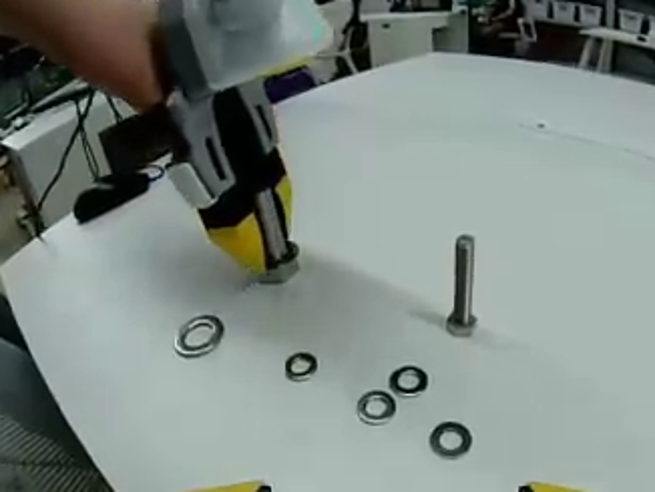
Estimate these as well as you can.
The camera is 175 mm above the work surface.
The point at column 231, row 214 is 67 mm above the work surface.
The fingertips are 48 mm off the work surface.
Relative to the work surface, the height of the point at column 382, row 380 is 0 mm.
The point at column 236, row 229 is 58 mm above the work surface.
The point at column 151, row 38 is 181 mm above the work surface.
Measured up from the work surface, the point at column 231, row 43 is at 165 mm.
